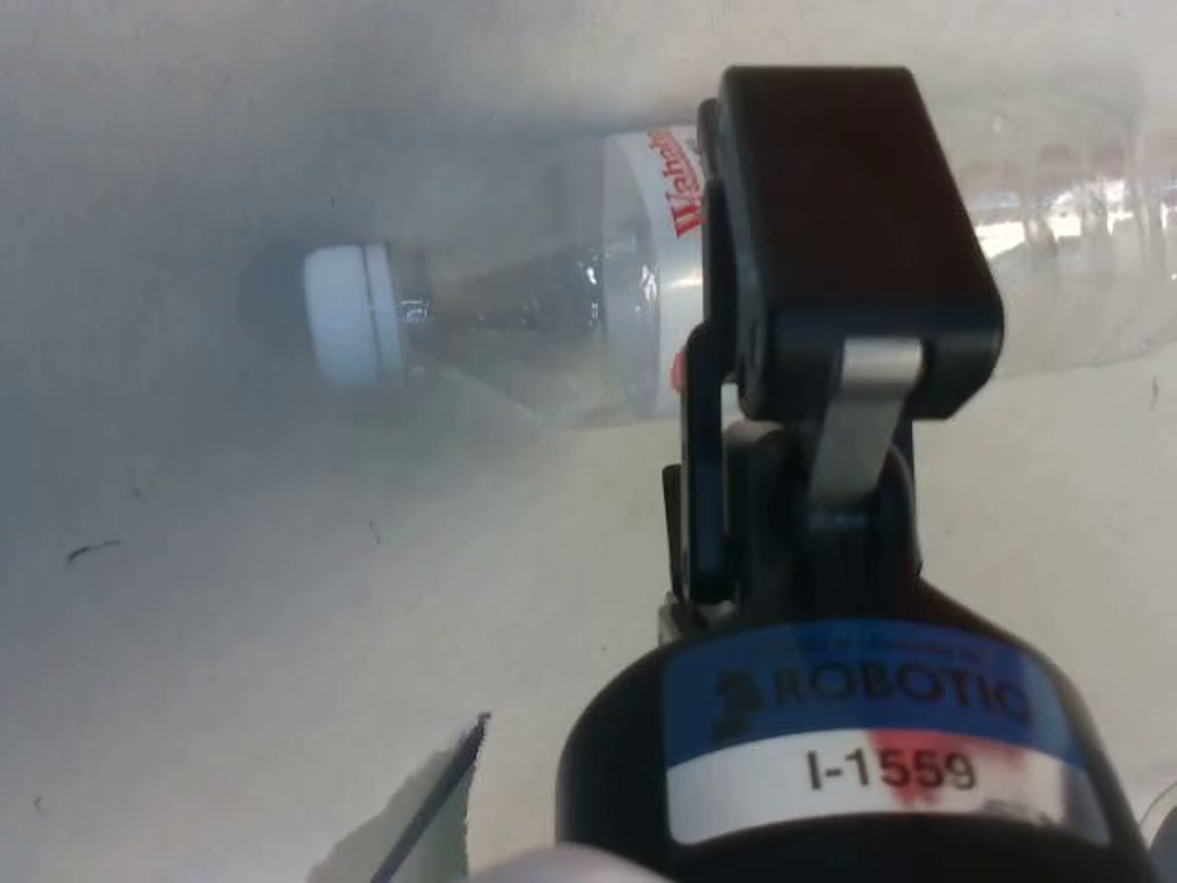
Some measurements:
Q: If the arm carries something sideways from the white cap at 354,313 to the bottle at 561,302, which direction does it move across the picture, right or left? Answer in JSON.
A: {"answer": "right"}
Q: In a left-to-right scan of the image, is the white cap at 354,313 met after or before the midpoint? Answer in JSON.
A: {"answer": "before"}
